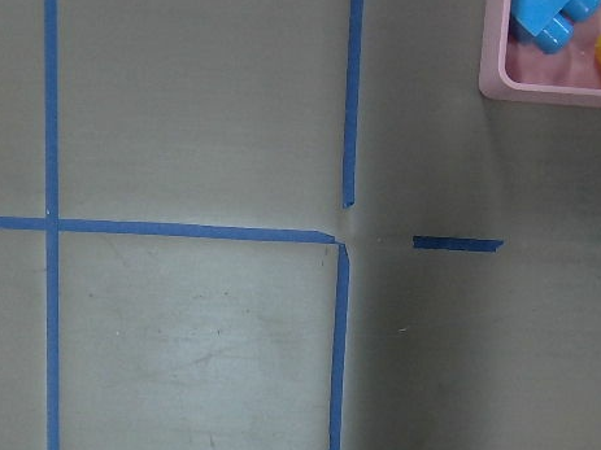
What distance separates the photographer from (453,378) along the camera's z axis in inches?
19.51

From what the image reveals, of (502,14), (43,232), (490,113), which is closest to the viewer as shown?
(502,14)

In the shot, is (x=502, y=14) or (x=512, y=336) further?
(x=512, y=336)

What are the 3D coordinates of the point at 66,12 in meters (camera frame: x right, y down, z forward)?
(-0.182, -0.167, 0.498)

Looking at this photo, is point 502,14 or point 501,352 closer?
point 502,14

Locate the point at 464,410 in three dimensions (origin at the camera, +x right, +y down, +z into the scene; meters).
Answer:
(0.139, 0.158, 0.497)

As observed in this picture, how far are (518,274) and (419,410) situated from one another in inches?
5.61

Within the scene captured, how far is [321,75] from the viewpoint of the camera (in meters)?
0.49

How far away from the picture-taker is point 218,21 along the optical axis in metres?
0.49

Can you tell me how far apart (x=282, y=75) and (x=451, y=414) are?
31.4 centimetres

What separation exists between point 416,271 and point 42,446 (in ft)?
1.16

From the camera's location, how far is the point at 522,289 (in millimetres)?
486

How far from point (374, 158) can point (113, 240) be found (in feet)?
0.73

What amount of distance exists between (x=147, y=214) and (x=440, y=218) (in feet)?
0.79

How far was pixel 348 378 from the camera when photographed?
1.648 feet

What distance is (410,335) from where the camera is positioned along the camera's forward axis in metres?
0.50

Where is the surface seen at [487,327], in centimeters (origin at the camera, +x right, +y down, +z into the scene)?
(15.6, 8.6, 49.0)

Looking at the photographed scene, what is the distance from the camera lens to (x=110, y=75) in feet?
1.64

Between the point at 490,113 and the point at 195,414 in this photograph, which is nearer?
the point at 490,113

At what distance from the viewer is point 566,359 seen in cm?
48.7

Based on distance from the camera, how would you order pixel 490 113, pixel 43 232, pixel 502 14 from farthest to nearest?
pixel 43 232, pixel 490 113, pixel 502 14

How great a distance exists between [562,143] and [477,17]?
0.12 meters

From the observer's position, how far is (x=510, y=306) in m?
0.49
